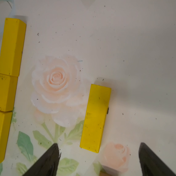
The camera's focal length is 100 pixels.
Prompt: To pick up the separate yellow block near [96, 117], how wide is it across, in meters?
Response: 0.031 meters

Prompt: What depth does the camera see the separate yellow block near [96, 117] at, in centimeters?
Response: 15.5 centimeters

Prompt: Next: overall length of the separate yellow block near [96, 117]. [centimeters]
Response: 9.3 centimeters

